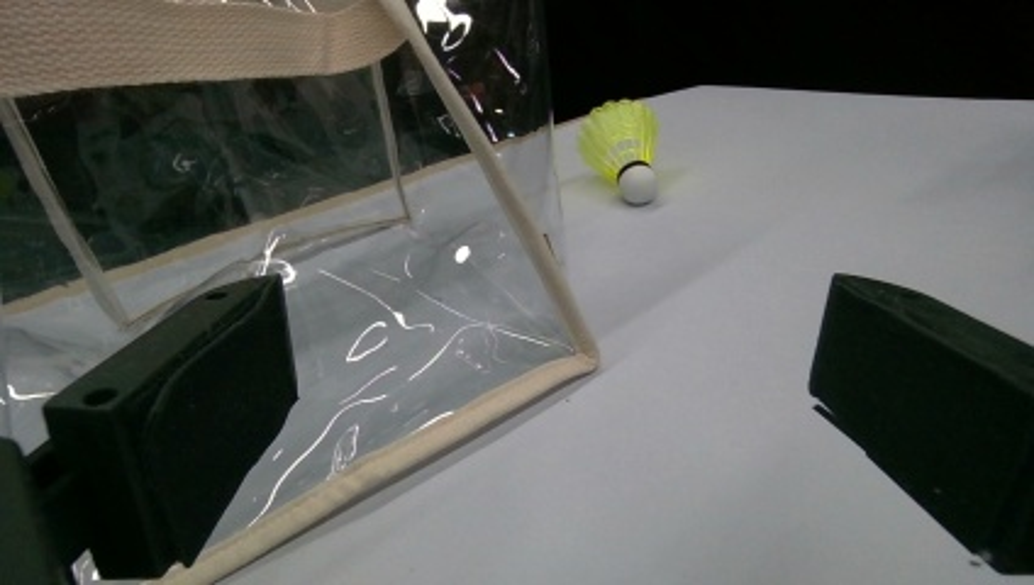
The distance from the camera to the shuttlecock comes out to 392 millimetres.
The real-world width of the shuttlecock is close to 55 millimetres.
